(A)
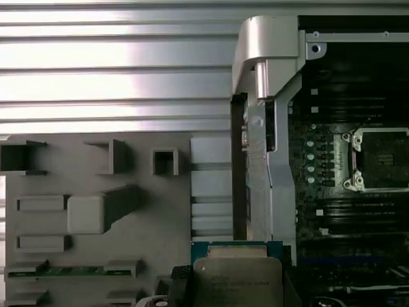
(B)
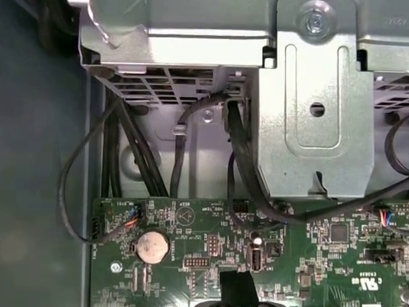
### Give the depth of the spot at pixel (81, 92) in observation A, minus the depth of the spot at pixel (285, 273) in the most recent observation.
18.7 centimeters

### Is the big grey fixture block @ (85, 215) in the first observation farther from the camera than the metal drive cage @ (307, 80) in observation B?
yes

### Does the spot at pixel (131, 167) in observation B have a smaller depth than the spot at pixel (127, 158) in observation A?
yes

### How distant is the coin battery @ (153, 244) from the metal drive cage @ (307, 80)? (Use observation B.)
13.5 centimeters

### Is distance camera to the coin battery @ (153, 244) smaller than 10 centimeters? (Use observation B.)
no

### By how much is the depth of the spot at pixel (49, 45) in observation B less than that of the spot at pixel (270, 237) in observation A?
6.9 centimeters

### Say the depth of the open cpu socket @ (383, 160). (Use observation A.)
35.7 centimeters

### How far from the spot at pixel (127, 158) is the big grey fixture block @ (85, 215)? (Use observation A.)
14.9 centimeters

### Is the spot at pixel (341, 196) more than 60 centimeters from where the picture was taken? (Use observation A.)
no

